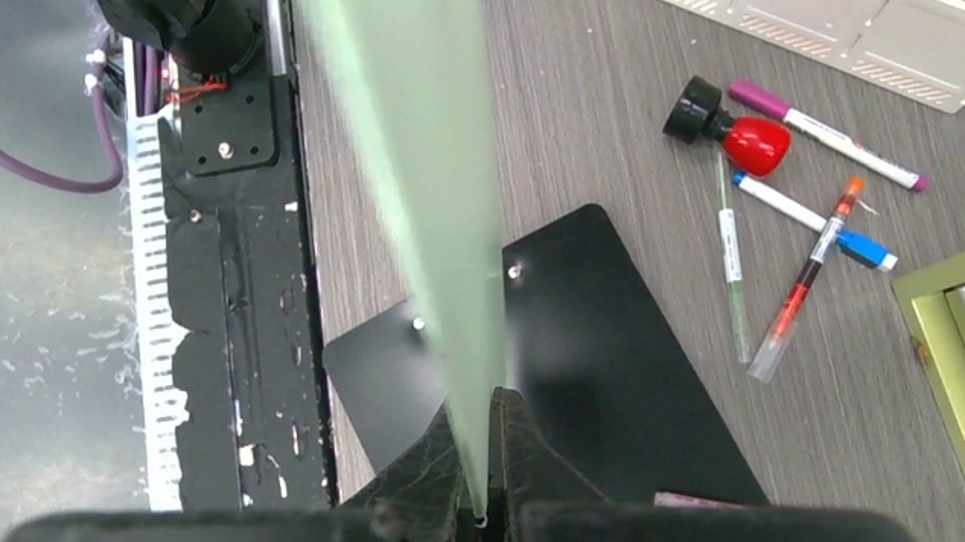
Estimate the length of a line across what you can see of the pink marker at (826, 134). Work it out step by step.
True size ≈ 14.2 cm
Edges: (731, 85), (926, 185)
Apparent size = √((926 − 731)² + (185 − 85)²) = 219 px
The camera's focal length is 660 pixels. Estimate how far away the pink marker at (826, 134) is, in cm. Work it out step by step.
Depth = focal length × true size ÷ apparent size = 660 × 14.2 ÷ 219 = 42.8 cm
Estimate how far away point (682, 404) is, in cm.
42.5
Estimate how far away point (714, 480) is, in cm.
41.6
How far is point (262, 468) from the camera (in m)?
0.451
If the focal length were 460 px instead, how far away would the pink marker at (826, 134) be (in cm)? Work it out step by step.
Depth = focal length × true size ÷ apparent size = 460 × 14.2 ÷ 219 = 29.8 cm
